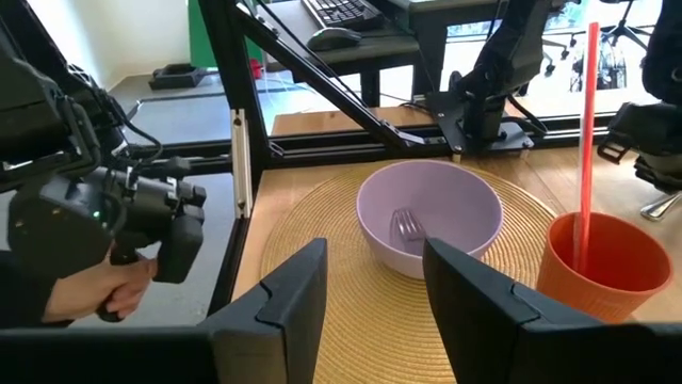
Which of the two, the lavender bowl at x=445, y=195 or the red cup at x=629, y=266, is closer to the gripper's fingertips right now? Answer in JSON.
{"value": "red cup"}

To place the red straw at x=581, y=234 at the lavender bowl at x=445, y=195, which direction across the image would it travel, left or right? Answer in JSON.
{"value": "left"}

